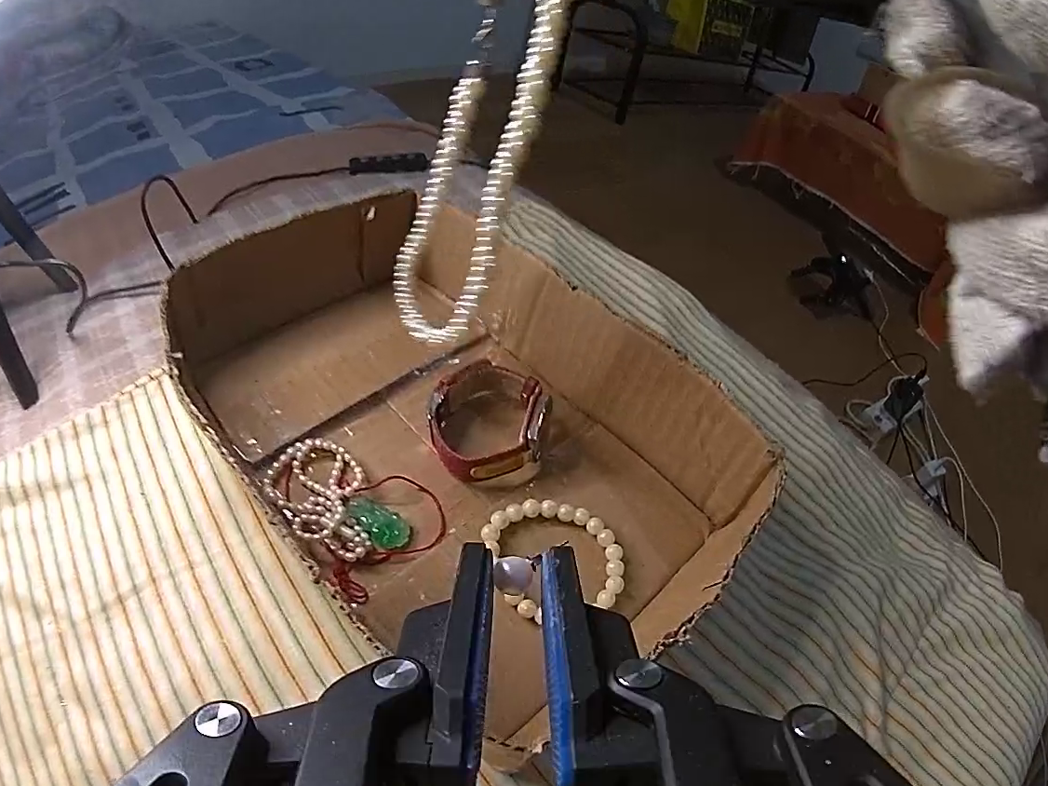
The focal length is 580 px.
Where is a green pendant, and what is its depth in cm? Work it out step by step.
Pixel: (389, 533)
Edge pixels: (354, 497), (404, 547)
Span in pixels = sqrt((404 - 354)**2 + (547 - 497)**2) = 71 px
Actual span ~ 3.1 cm
Distance = focal length * actual span / span in pixels = 580 * 3.1 / 71 = 25.3 cm
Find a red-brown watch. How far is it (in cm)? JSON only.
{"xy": [482, 377], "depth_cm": 28.4}
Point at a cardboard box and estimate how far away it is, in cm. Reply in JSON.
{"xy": [286, 334], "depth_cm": 30.1}
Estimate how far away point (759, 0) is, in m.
0.135
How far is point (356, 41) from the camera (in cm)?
144.1
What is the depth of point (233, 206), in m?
0.399
